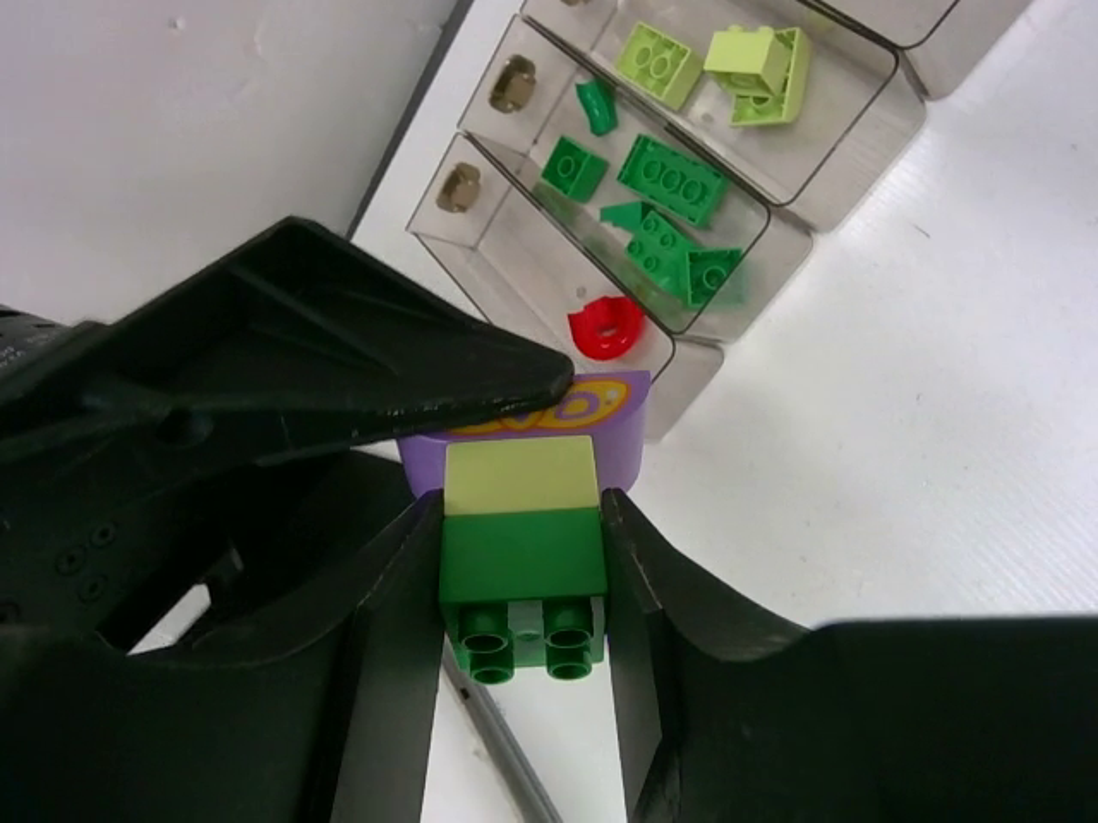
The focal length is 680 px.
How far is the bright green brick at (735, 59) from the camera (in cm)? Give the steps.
Physical size ≈ 4.2 cm
Edge pixels: (706, 56), (788, 65)
Apparent size = √((788 − 706)² + (65 − 56)²) = 82 px
Distance from the camera = focal length × physical size / apparent size = 680 × 4.2 / 82 = 34.8 cm
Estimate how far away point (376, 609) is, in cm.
8.3
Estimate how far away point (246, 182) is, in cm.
63.1
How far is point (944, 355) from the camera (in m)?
0.32
